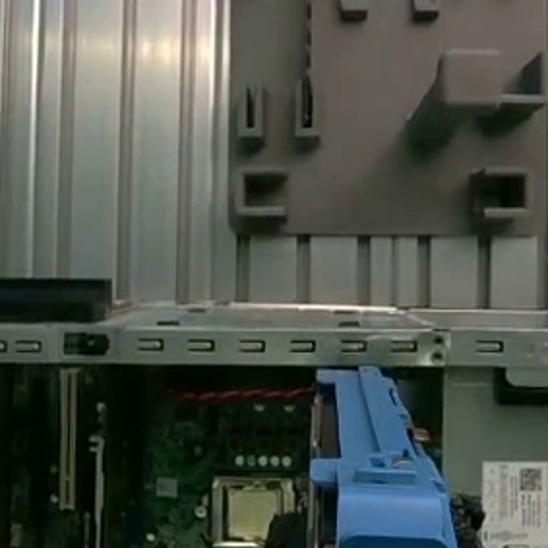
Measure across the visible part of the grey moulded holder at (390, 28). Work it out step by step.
Actual size ≈ 19.8 cm
Edges: (231, 69), (545, 69)
Size in the image = 545 − 231 = 314 px
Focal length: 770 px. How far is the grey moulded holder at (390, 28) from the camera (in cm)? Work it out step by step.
Depth = focal length × actual size ÷ size in the image = 770 × 19.8 ÷ 314 = 48.6 cm
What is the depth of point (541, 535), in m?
0.346
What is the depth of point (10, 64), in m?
0.508
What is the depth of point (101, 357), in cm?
33.2
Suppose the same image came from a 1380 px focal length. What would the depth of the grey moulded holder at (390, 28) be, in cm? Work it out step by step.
Depth = focal length × actual size ÷ size in the image = 1380 × 19.8 ÷ 314 = 87.0 cm
